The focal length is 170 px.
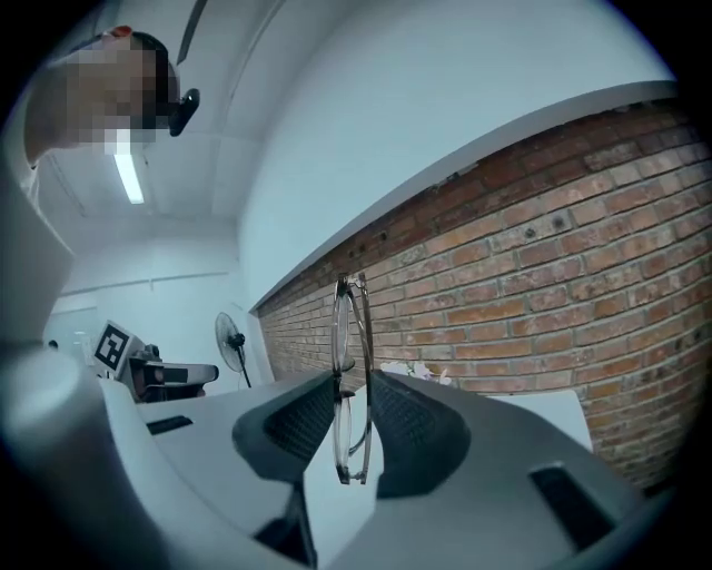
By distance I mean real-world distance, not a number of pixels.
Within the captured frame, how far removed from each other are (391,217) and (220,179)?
7.934ft

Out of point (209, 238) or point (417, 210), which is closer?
point (417, 210)

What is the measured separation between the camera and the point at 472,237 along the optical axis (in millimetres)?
414

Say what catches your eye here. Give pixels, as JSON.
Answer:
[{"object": "glasses", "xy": [348, 335]}]

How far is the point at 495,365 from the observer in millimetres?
385

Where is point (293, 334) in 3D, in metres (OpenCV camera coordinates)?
(-0.549, 0.410, 1.394)

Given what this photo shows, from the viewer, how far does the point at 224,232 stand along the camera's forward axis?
2.305m

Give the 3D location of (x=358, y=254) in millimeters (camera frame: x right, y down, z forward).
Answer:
(13, -148, 737)

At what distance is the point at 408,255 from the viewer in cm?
56.9

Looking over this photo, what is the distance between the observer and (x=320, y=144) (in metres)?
0.633

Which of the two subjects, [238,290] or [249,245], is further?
[238,290]

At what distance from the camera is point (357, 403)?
60.1 cm

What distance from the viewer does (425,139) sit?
13.13 inches

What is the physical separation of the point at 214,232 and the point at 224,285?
92.9 cm

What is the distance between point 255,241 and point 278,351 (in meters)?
1.249

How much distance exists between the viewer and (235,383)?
193.2 centimetres

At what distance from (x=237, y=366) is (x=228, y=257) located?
1.669 m

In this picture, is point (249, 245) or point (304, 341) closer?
point (304, 341)
